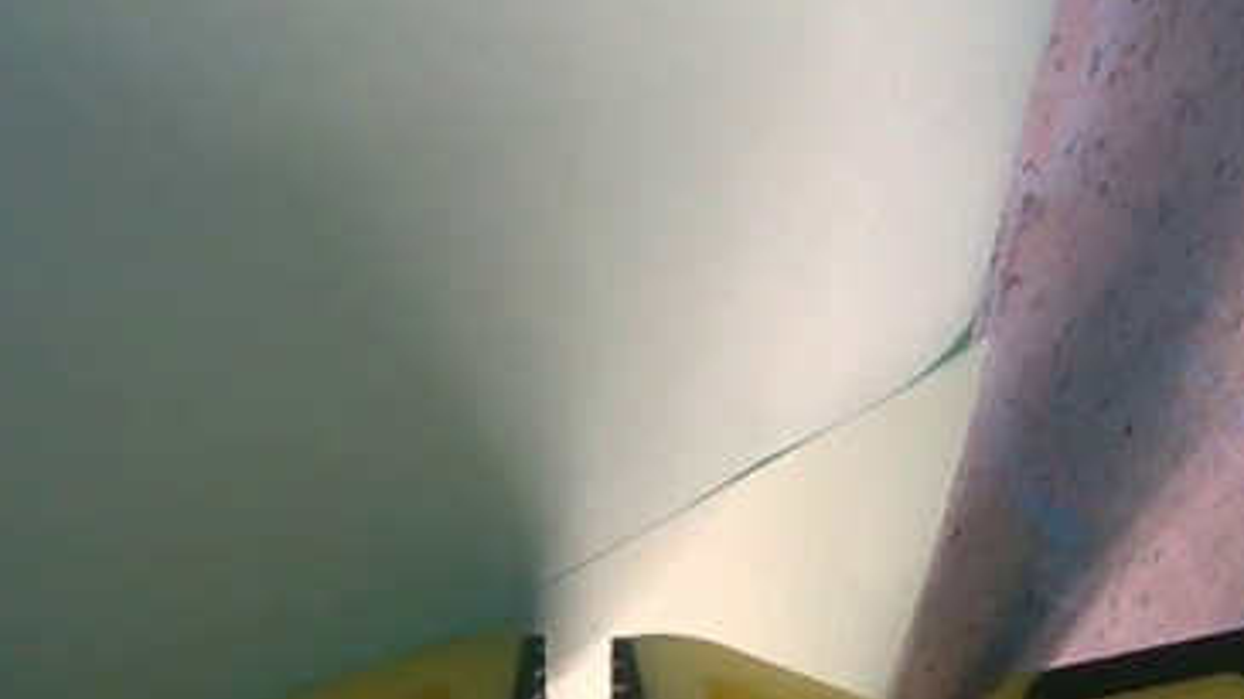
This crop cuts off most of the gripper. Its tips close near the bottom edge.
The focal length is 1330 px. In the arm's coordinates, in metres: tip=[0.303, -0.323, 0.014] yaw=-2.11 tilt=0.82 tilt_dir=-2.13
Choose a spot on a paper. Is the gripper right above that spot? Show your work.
Paper: at (390, 5)
Where the gripper would land: (527, 657)
Offset right in the picture ≈ -0.009 m
Offset up in the picture ≈ 0.052 m
Picture right, in the arm's axes = (cos(yaw), sin(yaw)) = (cos(-2.11), sin(-2.11)) = (-0.513, -0.858)
Picture up, in the arm's axes = (-sin(yaw), cos(yaw)) = (0.858, -0.513)
Move = offset right · picture right + offset up · picture up = -0.009 · (-0.513, -0.858) + 0.052 · (0.858, -0.513) = (0.049, -0.019) m
New position = tip + move = (0.303, -0.323) + (0.049, -0.019) = (0.352, -0.342) m
Distance to move = √(0.049² + (-0.019)²) = 0.053 m
Lined up (within 0.02 m)? 0.053 ≥ 0.02, so no
